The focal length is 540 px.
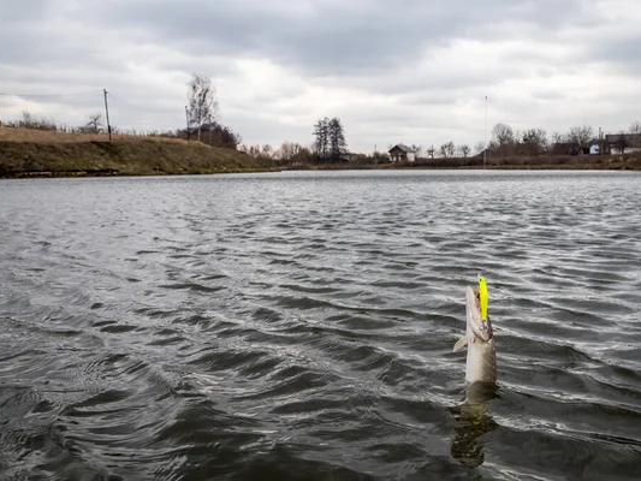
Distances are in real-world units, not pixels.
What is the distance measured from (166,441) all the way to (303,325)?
2.86 metres

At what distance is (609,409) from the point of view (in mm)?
4103

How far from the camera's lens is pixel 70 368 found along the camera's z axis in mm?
5193

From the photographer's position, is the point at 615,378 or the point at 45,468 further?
the point at 615,378

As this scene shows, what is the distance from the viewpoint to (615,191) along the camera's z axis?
3241 centimetres

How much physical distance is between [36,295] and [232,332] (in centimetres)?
378

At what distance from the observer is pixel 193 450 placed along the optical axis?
370 centimetres

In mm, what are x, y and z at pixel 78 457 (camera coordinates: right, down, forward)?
(-1590, 1429, 3570)

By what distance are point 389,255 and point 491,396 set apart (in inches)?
272

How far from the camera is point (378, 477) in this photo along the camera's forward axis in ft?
10.9

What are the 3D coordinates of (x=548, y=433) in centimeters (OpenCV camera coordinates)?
(162, 137, 375)

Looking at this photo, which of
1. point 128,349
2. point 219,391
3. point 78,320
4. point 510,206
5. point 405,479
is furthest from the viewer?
point 510,206

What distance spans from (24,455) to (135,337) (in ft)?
8.37

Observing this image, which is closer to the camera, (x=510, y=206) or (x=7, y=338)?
(x=7, y=338)

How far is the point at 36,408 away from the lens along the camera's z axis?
170 inches

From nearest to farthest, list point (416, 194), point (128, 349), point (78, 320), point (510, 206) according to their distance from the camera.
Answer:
point (128, 349)
point (78, 320)
point (510, 206)
point (416, 194)

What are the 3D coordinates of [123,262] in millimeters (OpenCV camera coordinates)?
(-3945, 446, 10833)

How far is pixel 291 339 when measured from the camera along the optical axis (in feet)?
19.6

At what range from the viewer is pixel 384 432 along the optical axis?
386 centimetres

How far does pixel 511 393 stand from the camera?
4.41 m

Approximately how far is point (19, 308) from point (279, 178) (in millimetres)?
60152

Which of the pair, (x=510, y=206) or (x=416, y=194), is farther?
(x=416, y=194)

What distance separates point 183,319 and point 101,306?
1452 millimetres
